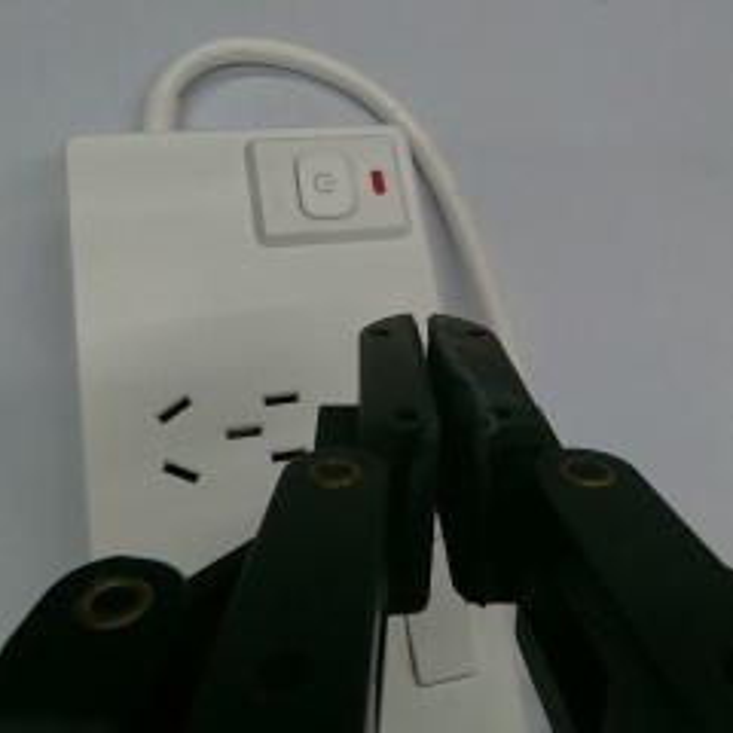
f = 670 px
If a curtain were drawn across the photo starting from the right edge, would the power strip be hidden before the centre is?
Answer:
No.
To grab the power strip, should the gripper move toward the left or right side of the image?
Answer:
Left.
